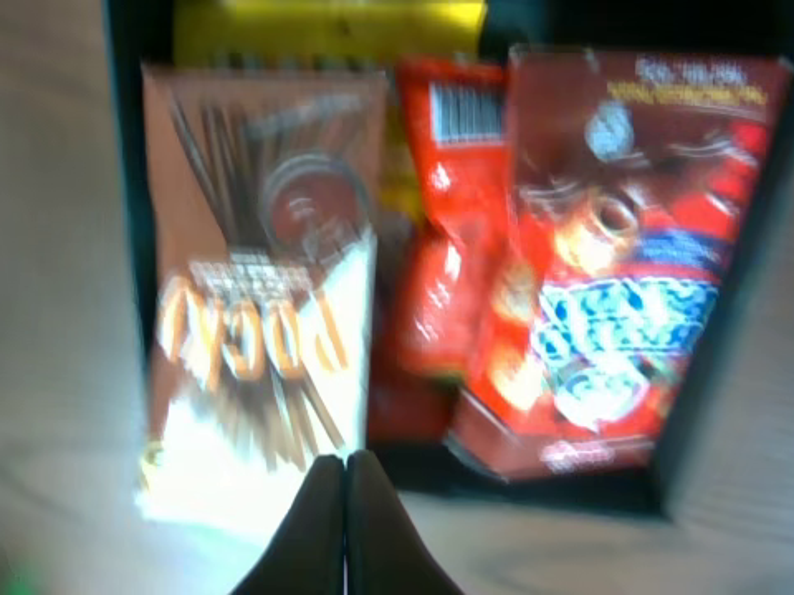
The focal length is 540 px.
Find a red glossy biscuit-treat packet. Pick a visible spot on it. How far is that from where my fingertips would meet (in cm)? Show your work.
Where the fingertips would meet: at (336, 492), depth ≈ 9.5 cm
Red glossy biscuit-treat packet: at (642, 126), depth ≈ 14.1 cm
Forward = object depth − fingertip depth = 14.1 − 9.5 = 4.6 cm
Right of the fingertips ≈ 8.1 cm
Down from the fingertips ≈ -7.9 cm
Distance = √(forward² + right² + down²) = √(4.6² + 8.1² + (-7.9)²) = 12.2 cm
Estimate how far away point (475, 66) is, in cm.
19.1
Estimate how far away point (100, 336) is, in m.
0.285
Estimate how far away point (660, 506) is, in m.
0.281
